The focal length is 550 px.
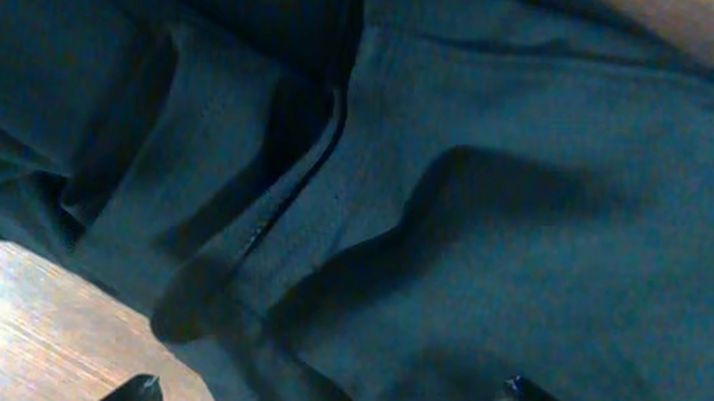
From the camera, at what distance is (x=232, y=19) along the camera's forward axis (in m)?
0.151

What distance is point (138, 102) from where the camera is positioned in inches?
5.31

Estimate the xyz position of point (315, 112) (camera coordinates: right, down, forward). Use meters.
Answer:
(-0.011, -0.022, 0.140)

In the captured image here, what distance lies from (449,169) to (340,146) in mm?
30

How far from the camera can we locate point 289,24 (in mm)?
149

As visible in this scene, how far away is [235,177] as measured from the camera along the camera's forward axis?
134 mm

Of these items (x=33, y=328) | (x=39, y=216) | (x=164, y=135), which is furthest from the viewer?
(x=33, y=328)

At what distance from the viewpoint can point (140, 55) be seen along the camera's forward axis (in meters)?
0.134

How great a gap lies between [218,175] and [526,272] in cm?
8.4

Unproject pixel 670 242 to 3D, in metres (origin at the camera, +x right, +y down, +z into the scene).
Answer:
(0.083, 0.011, 0.149)

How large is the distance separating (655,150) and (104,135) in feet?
0.462

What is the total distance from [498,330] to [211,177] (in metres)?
0.087

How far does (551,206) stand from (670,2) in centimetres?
6.1

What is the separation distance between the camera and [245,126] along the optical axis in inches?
5.23

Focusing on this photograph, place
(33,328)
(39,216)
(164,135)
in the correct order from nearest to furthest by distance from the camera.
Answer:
(164,135) < (39,216) < (33,328)

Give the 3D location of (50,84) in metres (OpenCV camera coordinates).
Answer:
(-0.077, -0.029, 0.134)

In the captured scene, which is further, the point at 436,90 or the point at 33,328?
the point at 33,328

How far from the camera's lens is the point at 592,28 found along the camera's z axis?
14.3 cm

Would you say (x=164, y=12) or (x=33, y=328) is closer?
(x=164, y=12)

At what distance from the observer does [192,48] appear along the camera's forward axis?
127 mm

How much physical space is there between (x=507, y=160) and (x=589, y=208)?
0.081 feet

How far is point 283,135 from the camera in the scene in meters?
0.137
